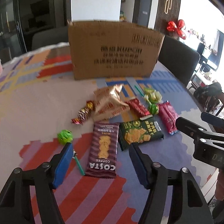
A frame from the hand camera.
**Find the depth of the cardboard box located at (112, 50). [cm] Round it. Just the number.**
21

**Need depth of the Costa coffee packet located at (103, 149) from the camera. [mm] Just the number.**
156

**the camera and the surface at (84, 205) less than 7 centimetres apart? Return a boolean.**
false

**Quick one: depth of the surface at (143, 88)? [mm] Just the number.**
276

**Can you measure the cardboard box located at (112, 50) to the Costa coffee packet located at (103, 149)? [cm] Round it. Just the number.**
21

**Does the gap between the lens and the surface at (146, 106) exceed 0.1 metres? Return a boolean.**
true

